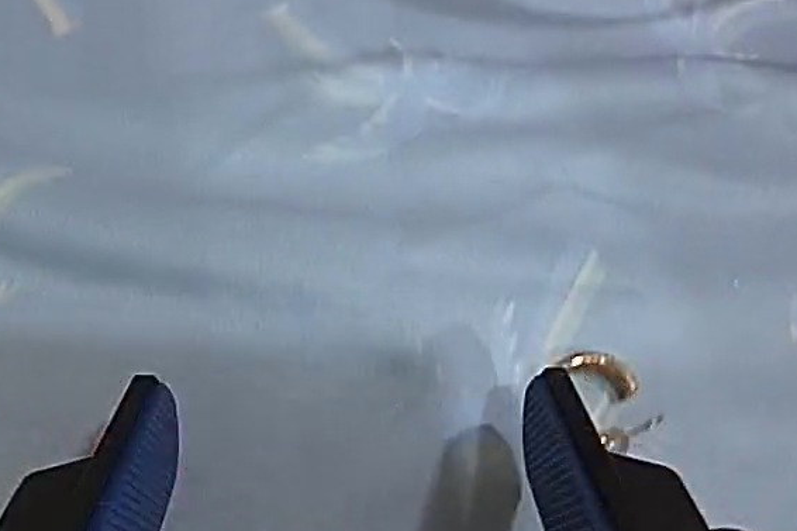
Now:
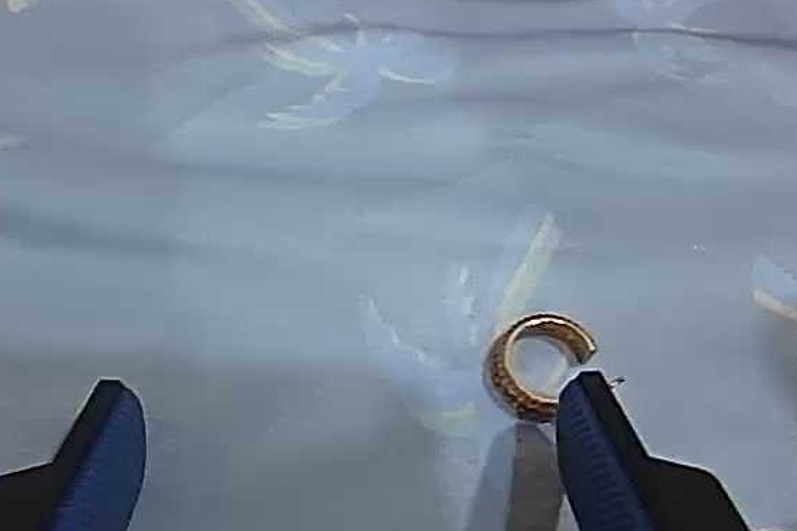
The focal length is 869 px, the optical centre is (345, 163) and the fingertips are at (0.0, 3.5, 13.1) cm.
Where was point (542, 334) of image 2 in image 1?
[586, 372]
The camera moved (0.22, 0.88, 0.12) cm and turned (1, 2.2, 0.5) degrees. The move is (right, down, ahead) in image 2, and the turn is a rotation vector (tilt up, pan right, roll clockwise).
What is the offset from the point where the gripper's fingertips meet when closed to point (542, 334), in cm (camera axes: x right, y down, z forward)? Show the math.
Same point in image 1: (586, 372)
Lens distortion: too large to triangulate
Estimated depth ~ 14.0 cm
Right of the camera = (x - centre x) * depth / focal length = (542 - 345) * 14.0 / 869 = 3.2 cm
Down from the camera = (y - centre y) * depth / focal length = (334 - 163) * 14.0 / 869 = 2.8 cm
Offset = (right, down, depth) - fingertips = (3.2, 2.8, 14.0) - (0.0, 3.5, 13.1) = (3.2, -0.7, 0.9) cm
Between the fingers? maybe
